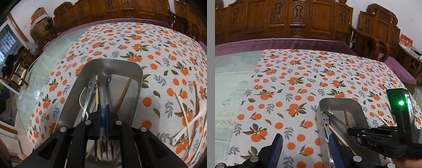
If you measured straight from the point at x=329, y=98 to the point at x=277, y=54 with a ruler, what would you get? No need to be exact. 412mm
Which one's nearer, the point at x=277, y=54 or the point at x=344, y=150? the point at x=344, y=150
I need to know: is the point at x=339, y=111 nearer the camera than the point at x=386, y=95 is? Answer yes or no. yes
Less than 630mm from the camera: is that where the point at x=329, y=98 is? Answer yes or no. yes
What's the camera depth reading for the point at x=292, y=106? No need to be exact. 343mm
